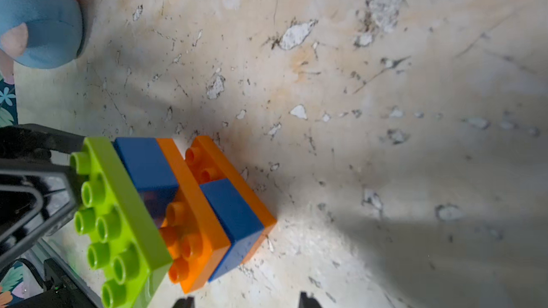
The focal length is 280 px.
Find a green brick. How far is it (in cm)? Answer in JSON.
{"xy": [128, 251], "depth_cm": 9.3}
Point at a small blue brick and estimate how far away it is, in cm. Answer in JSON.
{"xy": [242, 226], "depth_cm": 11.9}
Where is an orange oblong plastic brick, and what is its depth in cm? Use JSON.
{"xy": [197, 244], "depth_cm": 10.7}
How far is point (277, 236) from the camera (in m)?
0.136
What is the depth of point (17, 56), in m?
0.242
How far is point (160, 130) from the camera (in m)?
0.194
